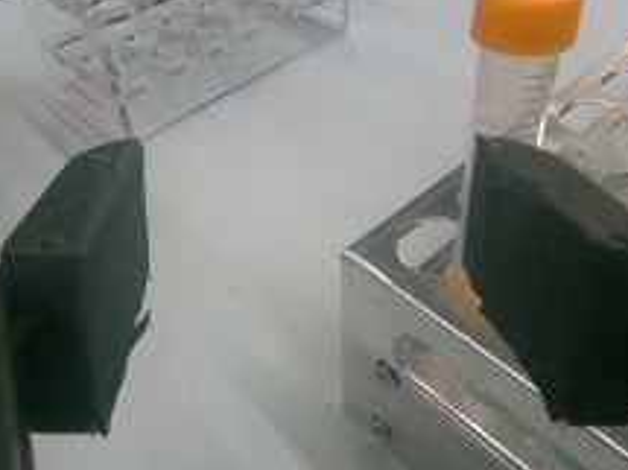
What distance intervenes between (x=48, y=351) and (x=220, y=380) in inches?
5.75

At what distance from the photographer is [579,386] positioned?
83mm

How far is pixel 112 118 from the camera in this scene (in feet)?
0.971

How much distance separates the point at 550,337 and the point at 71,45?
0.264 metres

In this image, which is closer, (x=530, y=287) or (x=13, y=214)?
(x=530, y=287)

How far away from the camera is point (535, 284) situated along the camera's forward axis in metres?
0.088

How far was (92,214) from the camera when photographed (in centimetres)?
7.7

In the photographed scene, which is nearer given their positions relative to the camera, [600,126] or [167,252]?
[600,126]

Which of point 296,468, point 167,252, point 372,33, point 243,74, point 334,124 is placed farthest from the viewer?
point 372,33

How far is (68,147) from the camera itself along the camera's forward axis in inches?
12.08

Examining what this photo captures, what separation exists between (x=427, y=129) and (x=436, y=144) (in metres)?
0.012

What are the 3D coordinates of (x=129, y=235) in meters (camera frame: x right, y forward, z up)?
(-0.026, 0.088, 0.000)

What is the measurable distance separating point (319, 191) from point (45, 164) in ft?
0.444

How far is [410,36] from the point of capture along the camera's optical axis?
369mm

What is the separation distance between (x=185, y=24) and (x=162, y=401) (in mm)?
173

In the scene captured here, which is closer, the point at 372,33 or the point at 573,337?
the point at 573,337

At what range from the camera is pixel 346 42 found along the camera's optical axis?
0.367 meters

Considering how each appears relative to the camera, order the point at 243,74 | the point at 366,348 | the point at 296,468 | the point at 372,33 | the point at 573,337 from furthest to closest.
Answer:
the point at 372,33 → the point at 243,74 → the point at 296,468 → the point at 366,348 → the point at 573,337

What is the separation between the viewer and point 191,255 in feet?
0.835

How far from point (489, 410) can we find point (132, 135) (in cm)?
21.4

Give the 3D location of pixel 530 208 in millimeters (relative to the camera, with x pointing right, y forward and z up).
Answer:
(29, 87, 4)

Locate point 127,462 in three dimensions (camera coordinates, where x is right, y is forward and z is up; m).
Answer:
(-0.058, 0.196, -0.070)

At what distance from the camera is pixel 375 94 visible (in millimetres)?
328
